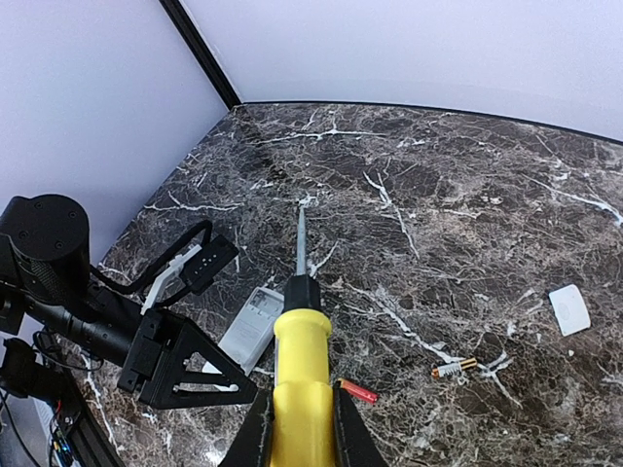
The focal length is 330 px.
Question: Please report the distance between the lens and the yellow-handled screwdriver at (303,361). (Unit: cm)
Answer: 9.0 centimeters.

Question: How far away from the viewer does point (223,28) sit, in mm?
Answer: It's roughly 647 millimeters from the lens.

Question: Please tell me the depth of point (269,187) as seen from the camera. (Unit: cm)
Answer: Close to 54.2 centimeters.

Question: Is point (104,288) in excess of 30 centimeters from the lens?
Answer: no

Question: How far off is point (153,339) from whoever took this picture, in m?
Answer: 0.209 meters from the camera.

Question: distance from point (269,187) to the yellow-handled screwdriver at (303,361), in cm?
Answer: They're about 46.9 centimeters apart.

